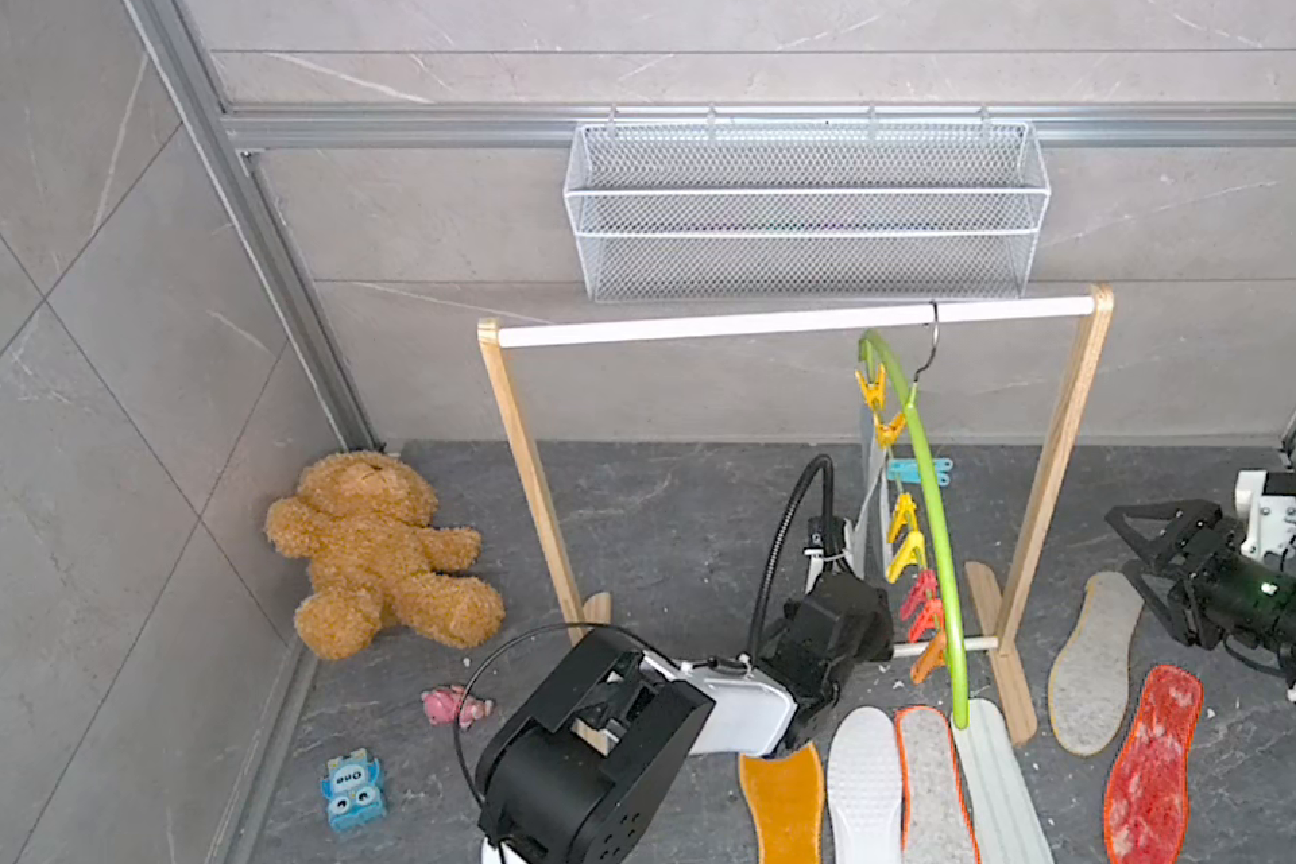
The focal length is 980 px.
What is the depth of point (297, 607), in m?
0.911
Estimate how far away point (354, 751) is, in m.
0.960
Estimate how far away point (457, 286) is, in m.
1.090
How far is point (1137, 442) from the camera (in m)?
1.241
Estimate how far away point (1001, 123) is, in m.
0.916
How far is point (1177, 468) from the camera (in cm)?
122.1
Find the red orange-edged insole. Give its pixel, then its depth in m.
(1149, 782), 0.946 m
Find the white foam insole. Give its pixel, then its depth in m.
(870, 833), 0.908 m
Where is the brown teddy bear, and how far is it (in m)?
(367, 542), 1.021 m
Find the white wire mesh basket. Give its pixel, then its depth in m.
(974, 225), 0.896 m
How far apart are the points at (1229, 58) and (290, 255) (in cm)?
95.9
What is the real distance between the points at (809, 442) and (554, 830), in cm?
75.4
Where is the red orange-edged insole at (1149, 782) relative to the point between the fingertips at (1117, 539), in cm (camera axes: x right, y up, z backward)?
7.0, -23.5, -11.8
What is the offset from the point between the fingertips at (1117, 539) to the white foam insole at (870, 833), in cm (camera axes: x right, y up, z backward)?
-20.2, -27.3, -8.0
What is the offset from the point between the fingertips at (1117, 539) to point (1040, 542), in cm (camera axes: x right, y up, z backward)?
-5.2, -0.3, -5.1
